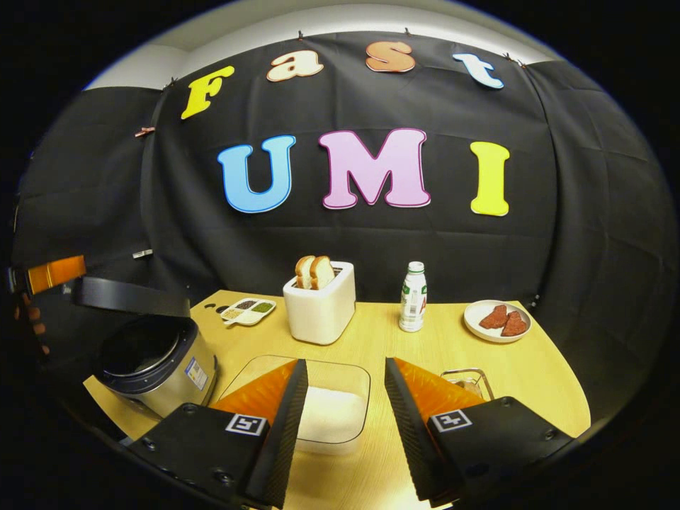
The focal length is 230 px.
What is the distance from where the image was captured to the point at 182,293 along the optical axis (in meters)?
0.835

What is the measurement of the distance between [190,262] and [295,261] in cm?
46.7

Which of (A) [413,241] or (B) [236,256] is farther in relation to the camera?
(B) [236,256]

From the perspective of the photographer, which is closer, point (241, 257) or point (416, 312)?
point (416, 312)

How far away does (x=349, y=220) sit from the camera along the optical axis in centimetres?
76.6

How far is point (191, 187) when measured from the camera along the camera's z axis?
2.456ft

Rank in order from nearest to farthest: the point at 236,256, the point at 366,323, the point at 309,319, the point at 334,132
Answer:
1. the point at 309,319
2. the point at 366,323
3. the point at 334,132
4. the point at 236,256

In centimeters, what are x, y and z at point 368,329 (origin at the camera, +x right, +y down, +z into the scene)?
(7.6, 22.4, 57.6)

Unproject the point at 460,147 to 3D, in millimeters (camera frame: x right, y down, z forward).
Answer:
(424, -436, 639)

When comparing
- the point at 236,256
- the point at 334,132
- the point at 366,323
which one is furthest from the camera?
the point at 236,256

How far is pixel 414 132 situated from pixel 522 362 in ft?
2.715

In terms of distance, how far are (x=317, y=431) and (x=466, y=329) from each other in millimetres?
461

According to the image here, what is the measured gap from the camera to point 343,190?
0.740 meters

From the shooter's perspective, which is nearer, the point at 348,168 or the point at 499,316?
the point at 499,316

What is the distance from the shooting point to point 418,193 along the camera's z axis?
0.710 meters

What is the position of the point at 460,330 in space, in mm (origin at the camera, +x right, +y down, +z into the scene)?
(314, 223, 505)

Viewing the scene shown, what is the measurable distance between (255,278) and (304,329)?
1.425 ft

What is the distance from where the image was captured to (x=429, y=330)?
0.533m

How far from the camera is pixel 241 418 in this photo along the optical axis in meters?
0.063

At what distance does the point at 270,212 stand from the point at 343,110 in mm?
502

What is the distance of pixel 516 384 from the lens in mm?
267

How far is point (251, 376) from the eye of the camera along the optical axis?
1.288ft

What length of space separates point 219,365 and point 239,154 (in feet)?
2.611
